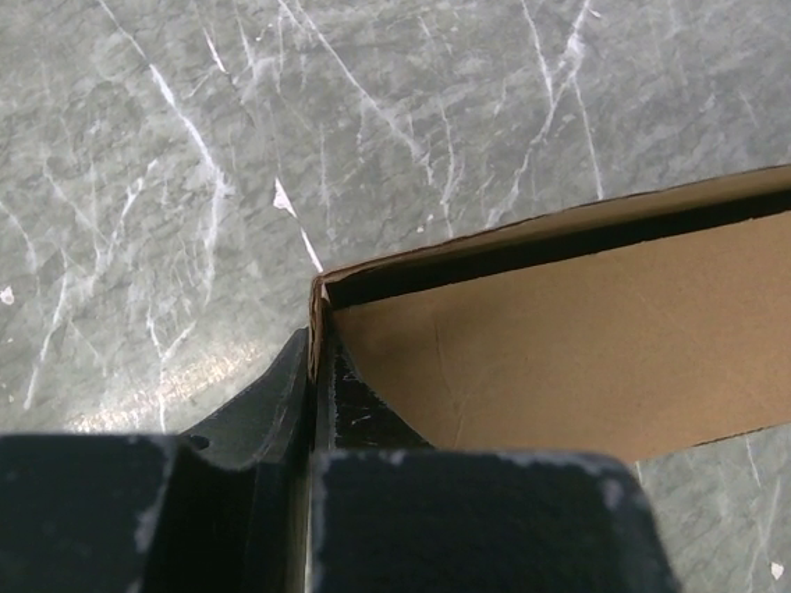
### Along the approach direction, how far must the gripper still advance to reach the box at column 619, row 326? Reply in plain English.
To be level with the box at column 619, row 326, the gripper must still advance 0.7 cm.

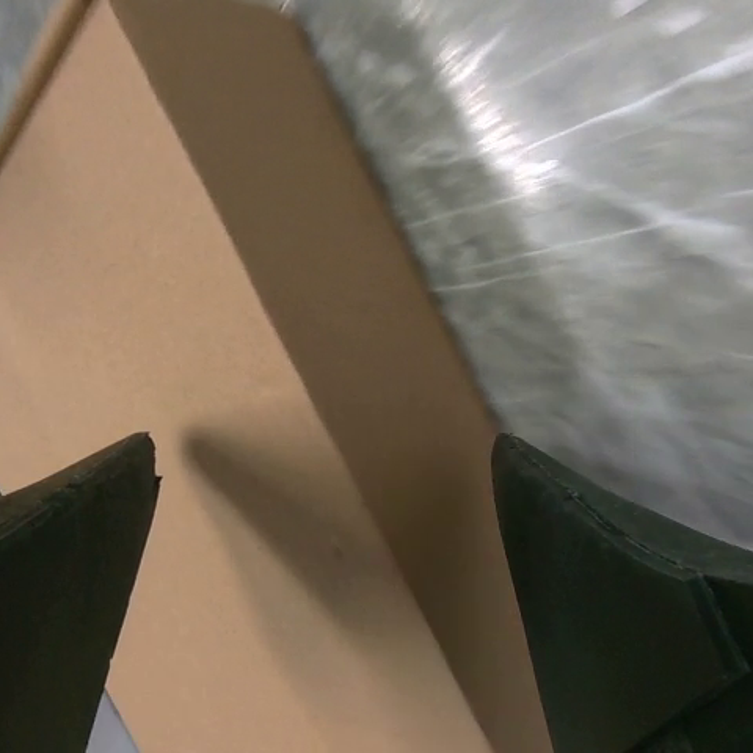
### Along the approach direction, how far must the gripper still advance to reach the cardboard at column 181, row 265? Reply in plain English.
To be level with the cardboard at column 181, row 265, the gripper must still advance 2.2 cm.

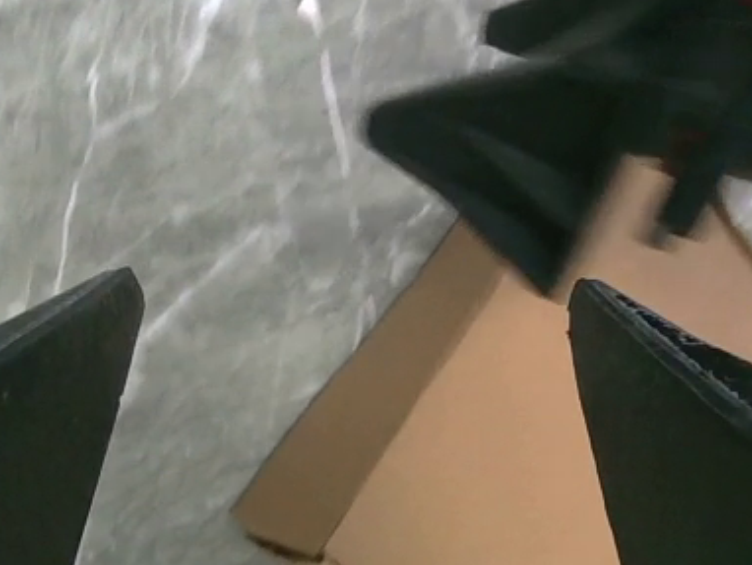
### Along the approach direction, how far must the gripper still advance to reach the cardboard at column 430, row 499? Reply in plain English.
To be level with the cardboard at column 430, row 499, the gripper must still advance 1.1 cm.

